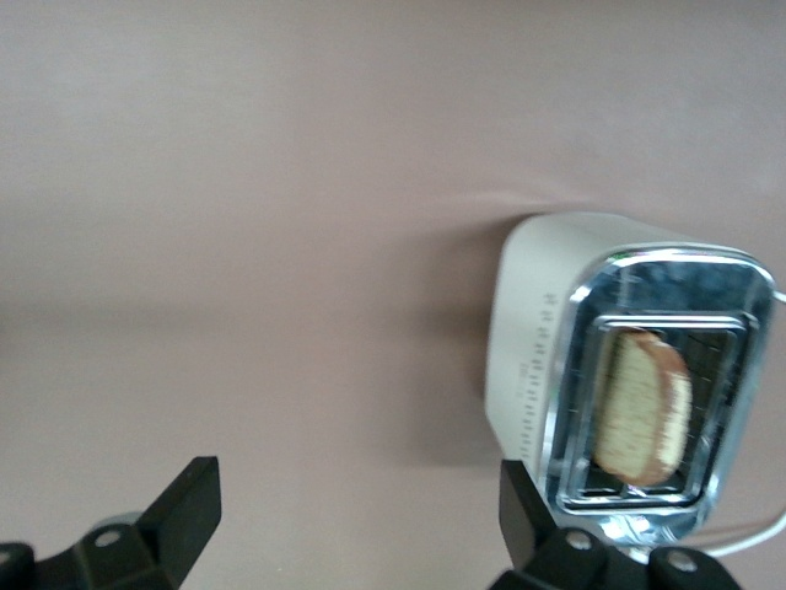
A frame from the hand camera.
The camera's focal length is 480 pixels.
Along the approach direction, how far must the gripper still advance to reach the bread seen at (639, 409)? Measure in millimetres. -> 151
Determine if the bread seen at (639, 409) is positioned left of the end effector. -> no
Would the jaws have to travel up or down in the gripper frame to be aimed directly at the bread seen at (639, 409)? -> down
